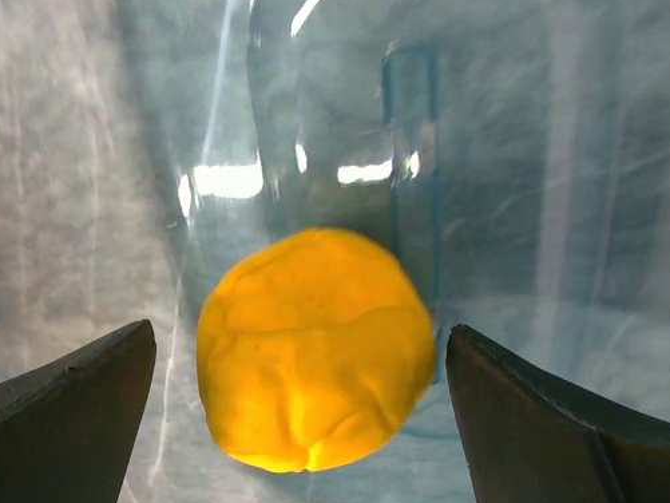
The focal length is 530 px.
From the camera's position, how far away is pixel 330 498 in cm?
23.7

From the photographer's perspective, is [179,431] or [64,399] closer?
[64,399]

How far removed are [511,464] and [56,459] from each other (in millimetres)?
84

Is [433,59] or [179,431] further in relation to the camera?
[179,431]

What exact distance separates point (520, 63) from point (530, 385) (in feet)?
0.273

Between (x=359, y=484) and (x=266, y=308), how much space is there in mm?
126

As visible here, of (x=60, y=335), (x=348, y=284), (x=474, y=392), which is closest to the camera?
(x=474, y=392)

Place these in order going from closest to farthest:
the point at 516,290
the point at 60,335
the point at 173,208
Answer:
the point at 516,290 → the point at 173,208 → the point at 60,335

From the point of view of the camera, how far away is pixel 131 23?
0.159m

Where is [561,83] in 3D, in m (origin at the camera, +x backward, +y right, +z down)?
(-0.136, 0.057, -0.042)

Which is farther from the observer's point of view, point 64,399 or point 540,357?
point 540,357

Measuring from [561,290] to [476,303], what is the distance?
0.025m

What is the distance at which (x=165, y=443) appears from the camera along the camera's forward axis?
25.4cm

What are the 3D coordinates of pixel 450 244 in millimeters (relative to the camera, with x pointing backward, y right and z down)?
(-164, 35, -2)

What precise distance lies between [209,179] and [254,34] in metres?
0.050

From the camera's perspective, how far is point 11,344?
0.251 meters

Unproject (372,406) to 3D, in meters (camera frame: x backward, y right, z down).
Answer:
(-0.134, 0.010, 0.040)

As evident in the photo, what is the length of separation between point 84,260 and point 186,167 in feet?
0.227

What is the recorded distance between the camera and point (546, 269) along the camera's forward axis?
159mm

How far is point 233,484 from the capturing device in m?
0.253

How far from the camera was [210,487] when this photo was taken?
10.24 inches

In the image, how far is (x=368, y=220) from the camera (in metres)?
0.167

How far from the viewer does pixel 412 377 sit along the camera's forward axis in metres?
0.142
